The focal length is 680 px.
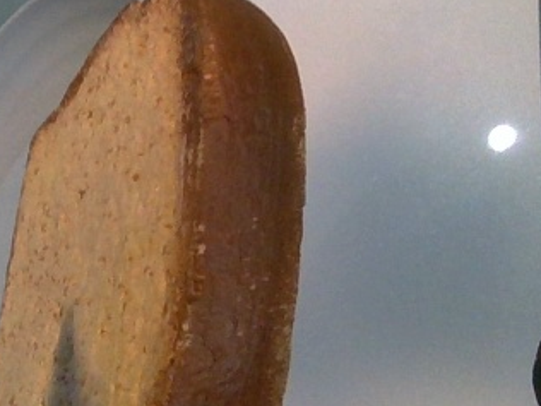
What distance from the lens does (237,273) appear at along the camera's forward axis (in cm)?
8.5

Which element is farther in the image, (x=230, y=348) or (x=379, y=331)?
(x=379, y=331)

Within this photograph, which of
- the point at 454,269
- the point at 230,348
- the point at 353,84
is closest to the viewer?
the point at 230,348

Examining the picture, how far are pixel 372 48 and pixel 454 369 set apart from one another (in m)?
0.252

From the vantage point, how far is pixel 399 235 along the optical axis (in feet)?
1.491

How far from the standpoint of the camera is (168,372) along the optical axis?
0.079 metres

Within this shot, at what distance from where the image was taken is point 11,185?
0.267 metres

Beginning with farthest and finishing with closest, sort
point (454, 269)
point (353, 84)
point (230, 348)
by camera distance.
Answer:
point (353, 84), point (454, 269), point (230, 348)

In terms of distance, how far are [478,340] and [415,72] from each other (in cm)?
19.7

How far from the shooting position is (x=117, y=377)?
0.090m

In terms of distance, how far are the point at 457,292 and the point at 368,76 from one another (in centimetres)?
18.7

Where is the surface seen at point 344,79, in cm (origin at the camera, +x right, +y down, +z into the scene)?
(5.7, -9.6, 53.8)

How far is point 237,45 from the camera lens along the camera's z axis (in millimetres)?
96

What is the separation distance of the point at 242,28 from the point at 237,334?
0.045m

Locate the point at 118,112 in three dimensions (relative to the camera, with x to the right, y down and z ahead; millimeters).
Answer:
(-27, -16, 121)

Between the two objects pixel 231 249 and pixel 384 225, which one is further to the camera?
pixel 384 225

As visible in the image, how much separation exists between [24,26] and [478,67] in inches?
12.58

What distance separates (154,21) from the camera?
0.112 meters

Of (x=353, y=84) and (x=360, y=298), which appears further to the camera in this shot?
(x=353, y=84)

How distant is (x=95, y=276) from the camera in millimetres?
111

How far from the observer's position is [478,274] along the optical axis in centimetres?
41.2

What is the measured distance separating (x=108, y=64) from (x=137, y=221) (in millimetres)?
48

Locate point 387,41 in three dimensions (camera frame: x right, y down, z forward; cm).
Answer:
(8.7, -12.1, 52.5)
